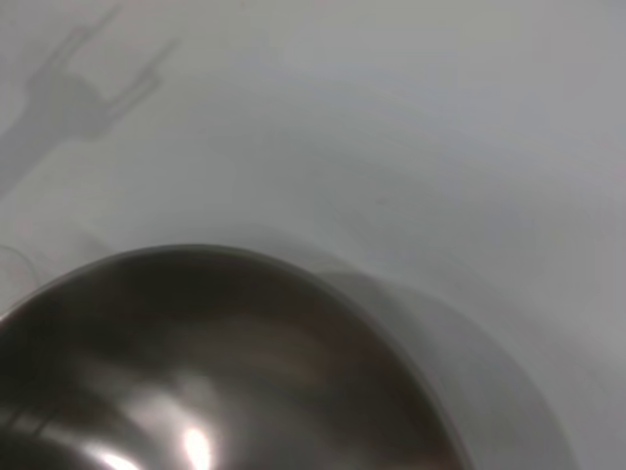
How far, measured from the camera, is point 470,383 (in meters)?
0.25

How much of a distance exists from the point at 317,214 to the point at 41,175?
6.93 inches

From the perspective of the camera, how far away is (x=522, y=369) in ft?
0.80

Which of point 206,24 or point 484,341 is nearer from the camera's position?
point 484,341

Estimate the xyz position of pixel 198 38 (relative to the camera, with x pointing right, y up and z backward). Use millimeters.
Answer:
(-72, 118, -355)

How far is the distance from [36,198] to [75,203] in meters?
0.03

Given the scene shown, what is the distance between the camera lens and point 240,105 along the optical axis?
0.33m

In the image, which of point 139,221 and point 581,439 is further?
point 139,221

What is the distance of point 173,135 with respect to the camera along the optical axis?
1.103 ft

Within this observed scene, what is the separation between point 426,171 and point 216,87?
0.438 feet

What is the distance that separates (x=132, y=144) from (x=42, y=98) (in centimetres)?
8.3

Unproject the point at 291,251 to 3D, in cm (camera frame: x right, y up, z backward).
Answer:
(-1.4, -0.7, -29.0)

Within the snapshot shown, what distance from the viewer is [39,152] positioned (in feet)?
1.19

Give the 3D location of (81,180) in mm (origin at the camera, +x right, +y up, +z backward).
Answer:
(-137, 32, -343)

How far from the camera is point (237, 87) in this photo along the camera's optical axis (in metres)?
0.34

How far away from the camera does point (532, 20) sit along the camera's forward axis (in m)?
0.31

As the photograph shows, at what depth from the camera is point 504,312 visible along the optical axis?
25.4cm

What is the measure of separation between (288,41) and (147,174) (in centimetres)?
11.0

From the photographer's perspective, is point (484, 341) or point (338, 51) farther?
point (338, 51)

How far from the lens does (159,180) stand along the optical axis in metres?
0.33

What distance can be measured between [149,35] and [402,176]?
19.2 cm
